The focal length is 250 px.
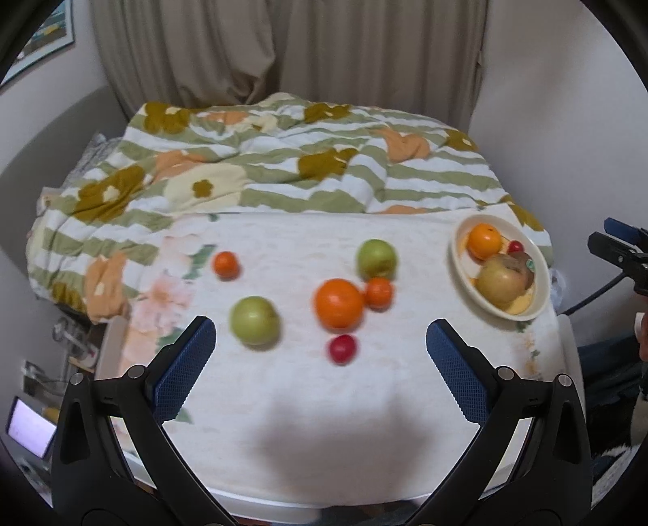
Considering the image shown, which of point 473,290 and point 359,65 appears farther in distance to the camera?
point 359,65

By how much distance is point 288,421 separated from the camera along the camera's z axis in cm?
21.1

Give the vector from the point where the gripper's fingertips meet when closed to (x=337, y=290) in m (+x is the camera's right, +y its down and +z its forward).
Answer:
(0.017, 0.010, 0.131)

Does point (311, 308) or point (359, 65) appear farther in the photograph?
point (359, 65)

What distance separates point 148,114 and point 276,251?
995 millimetres

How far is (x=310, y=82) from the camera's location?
45.23 inches

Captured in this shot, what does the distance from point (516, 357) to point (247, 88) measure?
146.7 centimetres

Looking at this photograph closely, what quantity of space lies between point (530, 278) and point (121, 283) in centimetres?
87.6

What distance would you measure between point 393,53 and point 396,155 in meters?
0.709

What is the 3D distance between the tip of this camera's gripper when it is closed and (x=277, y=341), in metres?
0.164

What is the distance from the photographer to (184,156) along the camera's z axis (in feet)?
2.491

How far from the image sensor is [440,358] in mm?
89

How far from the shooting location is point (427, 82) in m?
1.094

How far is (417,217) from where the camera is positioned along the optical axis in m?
0.414

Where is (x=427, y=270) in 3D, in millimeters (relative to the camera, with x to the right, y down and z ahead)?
(149, 32, 329)

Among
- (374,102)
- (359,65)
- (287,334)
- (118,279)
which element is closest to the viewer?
(287,334)

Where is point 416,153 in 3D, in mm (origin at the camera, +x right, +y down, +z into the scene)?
(355, -357, 841)

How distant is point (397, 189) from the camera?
736 millimetres

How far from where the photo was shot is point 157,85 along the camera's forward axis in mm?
955

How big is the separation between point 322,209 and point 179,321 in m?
0.395

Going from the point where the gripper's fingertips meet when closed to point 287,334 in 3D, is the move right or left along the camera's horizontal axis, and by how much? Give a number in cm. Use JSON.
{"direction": "left", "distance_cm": 3.9}

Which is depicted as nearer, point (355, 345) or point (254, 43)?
point (355, 345)

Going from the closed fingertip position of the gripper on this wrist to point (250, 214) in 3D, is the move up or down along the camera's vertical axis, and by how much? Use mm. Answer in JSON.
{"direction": "up", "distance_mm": 91}

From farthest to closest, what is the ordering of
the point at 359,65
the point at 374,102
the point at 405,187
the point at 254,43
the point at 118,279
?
the point at 374,102, the point at 359,65, the point at 254,43, the point at 405,187, the point at 118,279

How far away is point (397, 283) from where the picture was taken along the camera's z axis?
1.039ft

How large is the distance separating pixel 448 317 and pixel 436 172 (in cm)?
66.7

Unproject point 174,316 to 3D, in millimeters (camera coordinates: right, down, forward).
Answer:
(-194, 90, 277)
